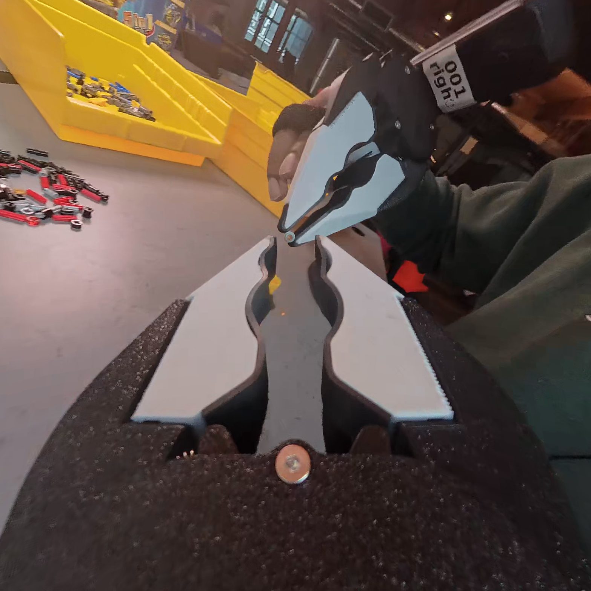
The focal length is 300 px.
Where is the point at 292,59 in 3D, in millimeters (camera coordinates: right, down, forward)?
(-35, -3609, 4344)

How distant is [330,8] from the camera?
4.038 meters

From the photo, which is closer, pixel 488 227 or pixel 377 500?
pixel 377 500

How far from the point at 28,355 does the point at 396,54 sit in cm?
28.7

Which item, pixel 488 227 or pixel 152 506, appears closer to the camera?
pixel 152 506

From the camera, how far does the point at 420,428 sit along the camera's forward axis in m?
0.064

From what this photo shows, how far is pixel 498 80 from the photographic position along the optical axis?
0.553 ft

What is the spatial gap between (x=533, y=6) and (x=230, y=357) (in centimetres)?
21.0

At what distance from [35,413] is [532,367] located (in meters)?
0.299

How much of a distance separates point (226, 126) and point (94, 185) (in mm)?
219

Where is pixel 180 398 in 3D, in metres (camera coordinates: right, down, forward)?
(-0.025, 0.022, 0.069)

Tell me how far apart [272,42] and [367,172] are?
5326 millimetres

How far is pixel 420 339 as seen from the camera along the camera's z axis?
8.3 cm

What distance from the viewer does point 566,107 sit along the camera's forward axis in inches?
174.12

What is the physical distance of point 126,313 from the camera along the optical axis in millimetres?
218

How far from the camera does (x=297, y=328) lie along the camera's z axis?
30.4 centimetres

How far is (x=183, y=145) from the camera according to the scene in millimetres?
408

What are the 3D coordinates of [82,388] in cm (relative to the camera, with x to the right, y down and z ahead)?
(-11.5, 4.9, 17.1)

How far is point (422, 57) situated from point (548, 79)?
0.086m

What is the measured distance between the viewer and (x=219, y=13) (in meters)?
3.522
